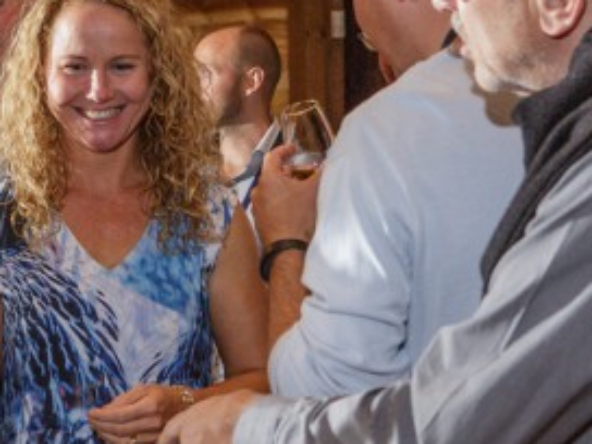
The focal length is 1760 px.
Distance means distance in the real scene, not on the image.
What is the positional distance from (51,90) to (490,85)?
110 cm

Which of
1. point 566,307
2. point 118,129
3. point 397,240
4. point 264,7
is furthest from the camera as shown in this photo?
point 264,7

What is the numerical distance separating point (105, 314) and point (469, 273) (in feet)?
2.28

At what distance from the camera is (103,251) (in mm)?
2891

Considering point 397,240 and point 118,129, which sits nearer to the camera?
point 397,240

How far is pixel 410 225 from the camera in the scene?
2.38m

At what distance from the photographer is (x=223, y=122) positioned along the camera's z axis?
19.1 feet

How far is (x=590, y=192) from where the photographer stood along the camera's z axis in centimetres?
177

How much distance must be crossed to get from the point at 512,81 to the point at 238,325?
1.03 metres

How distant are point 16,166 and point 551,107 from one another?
129cm

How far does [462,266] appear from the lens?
7.84ft

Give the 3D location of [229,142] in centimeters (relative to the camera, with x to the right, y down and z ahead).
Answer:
(-22, -26, 587)

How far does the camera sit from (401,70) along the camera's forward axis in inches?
110

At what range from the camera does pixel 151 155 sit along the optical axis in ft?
9.89

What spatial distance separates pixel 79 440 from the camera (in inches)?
109

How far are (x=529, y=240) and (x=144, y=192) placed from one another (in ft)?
4.16

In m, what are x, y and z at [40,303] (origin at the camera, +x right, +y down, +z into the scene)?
(-0.41, 0.13, 2.82)

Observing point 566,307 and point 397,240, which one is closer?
point 566,307

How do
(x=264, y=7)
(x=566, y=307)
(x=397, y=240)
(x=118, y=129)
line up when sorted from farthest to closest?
(x=264, y=7)
(x=118, y=129)
(x=397, y=240)
(x=566, y=307)

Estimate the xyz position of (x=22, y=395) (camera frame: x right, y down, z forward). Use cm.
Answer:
(-44, 28, 280)

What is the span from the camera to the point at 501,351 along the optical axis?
1836 mm

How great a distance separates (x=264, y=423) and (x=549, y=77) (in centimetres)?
52
